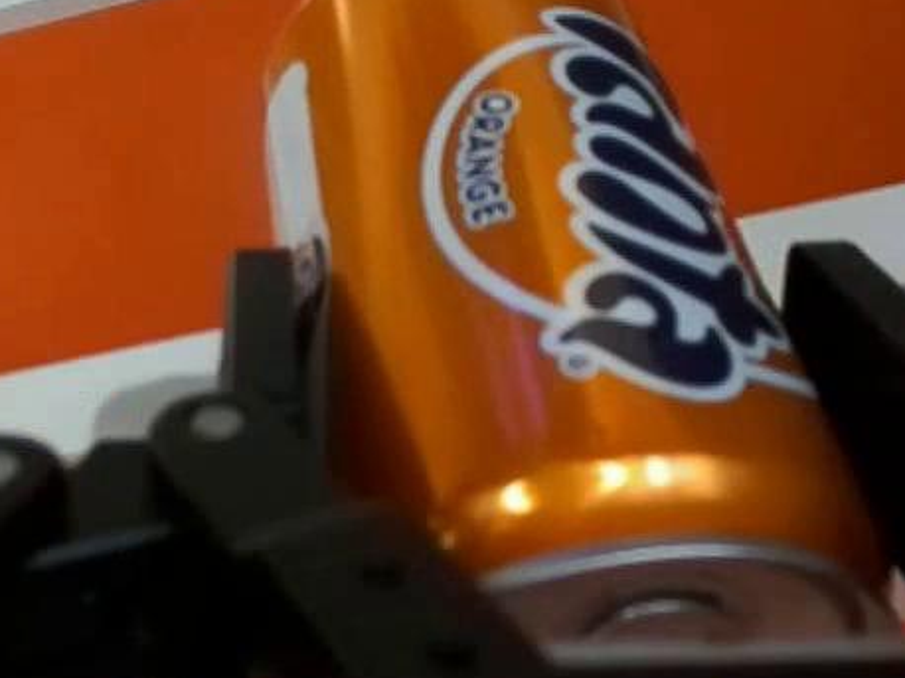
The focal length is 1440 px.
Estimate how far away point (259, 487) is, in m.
0.11
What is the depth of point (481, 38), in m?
0.17
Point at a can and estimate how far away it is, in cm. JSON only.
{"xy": [579, 420], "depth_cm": 13.2}
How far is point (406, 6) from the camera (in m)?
0.18
